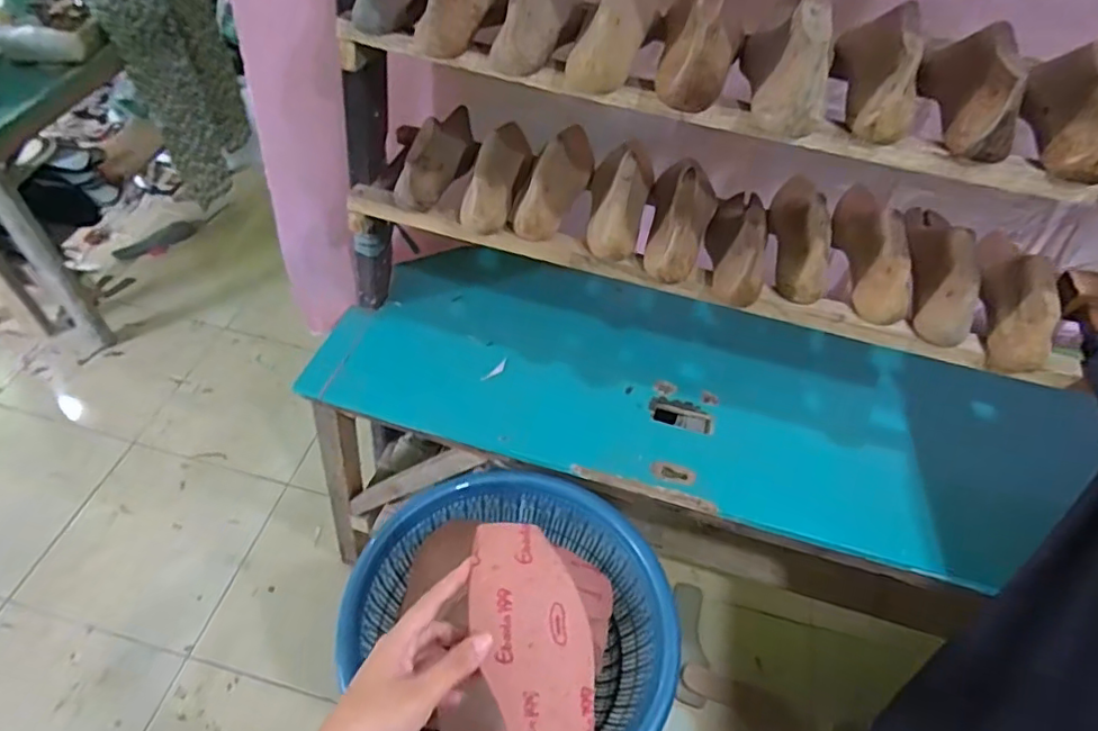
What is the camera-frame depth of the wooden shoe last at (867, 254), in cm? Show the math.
Opposite edges: (856, 185), (890, 324)
Actual span parallel to the image plane: about 16.9 cm
Apparent span = sqrt((890 - 856)^2 + (324 - 185)^2) = 143 px
Focal length: about 640 px
Distance = focal length * actual span / apparent span = 640 * 16.9 / 143 = 75.6 cm
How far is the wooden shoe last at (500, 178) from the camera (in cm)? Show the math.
Opposite edges: (515, 123), (476, 233)
Actual span parallel to the image plane: about 14.8 cm
Apparent span = sqrt((515 - 476)^2 + (233 - 123)^2) = 117 px
Distance = focal length * actual span / apparent span = 640 * 14.8 / 117 = 81.0 cm
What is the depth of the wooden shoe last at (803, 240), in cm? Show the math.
Opposite edges: (796, 176), (808, 304)
Actual span parallel to the image plane: about 15.3 cm
Apparent span = sqrt((808 - 796)^2 + (304 - 176)^2) = 129 px
Distance = focal length * actual span / apparent span = 640 * 15.3 / 129 = 75.9 cm
